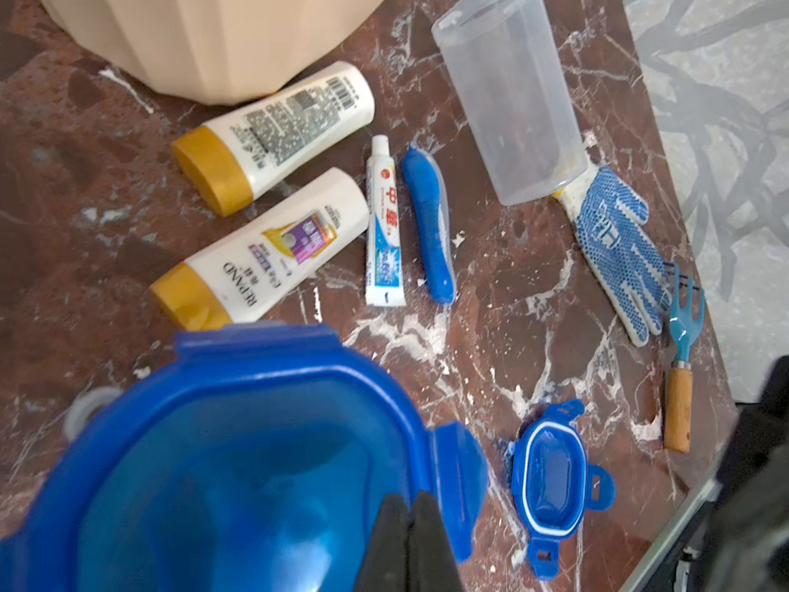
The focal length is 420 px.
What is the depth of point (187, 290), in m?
0.194
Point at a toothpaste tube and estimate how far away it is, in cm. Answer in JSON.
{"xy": [383, 266], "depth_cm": 27.3}
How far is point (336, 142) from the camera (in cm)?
26.2
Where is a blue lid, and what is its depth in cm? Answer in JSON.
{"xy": [558, 485], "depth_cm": 34.1}
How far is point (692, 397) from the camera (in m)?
0.498
